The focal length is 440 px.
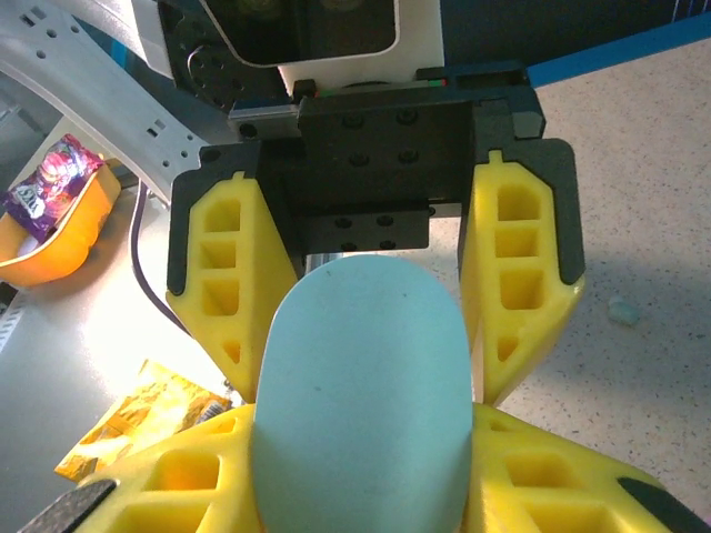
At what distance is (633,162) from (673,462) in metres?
0.307

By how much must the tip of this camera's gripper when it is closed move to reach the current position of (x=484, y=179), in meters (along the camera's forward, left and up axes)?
(0.023, -0.033, 0.059)

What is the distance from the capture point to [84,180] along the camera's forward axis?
2.288 ft

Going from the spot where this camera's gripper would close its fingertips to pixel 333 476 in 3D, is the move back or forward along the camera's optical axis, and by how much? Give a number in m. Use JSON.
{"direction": "back", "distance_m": 0.020}

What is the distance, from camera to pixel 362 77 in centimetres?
13.9

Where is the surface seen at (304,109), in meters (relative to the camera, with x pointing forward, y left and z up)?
(0.133, 0.016, 0.050)

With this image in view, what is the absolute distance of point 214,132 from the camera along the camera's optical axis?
2.367 feet

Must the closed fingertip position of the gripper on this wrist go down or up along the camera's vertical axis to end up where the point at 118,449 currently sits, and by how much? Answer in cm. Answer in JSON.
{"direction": "down", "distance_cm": 13.5}

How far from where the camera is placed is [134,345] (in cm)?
52.8

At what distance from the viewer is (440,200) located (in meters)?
0.159

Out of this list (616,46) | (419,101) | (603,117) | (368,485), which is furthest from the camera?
(616,46)

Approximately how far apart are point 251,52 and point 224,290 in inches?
2.46

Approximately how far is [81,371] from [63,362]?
4.3 cm

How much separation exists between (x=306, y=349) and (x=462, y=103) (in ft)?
0.290

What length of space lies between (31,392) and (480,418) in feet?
2.085

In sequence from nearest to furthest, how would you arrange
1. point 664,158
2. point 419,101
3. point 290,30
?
point 290,30
point 419,101
point 664,158

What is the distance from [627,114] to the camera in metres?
0.503

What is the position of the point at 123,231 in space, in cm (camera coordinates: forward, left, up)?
(69.9, 37.7, 6.4)

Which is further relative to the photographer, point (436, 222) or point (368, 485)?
point (436, 222)

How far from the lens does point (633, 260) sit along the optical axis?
38.9 cm

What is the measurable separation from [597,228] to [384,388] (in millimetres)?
418

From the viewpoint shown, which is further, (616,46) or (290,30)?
(616,46)

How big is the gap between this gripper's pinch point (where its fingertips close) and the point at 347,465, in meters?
0.020

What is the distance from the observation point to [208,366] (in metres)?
0.471

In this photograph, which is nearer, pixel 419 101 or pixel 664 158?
pixel 419 101

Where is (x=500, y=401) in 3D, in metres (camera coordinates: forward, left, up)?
(0.107, -0.036, -0.032)

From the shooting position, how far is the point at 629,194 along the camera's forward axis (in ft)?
1.423
